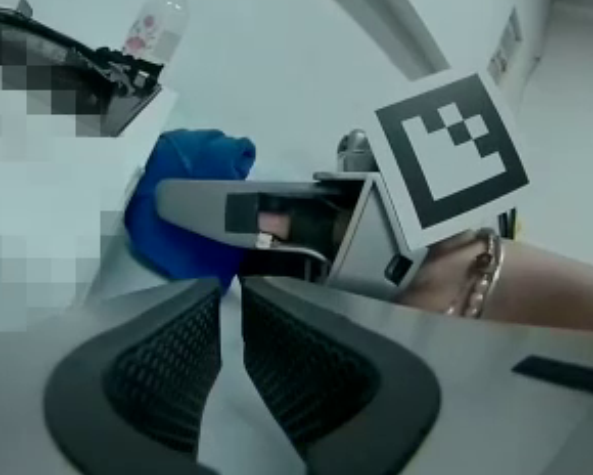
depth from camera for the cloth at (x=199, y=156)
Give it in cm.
17.6
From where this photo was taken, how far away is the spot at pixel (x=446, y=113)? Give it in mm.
120
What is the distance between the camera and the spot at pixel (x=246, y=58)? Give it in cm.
87.5
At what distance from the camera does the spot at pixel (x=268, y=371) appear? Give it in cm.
11.1
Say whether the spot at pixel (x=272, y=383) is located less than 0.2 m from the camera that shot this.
yes
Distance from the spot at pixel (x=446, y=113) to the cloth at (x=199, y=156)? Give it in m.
0.135
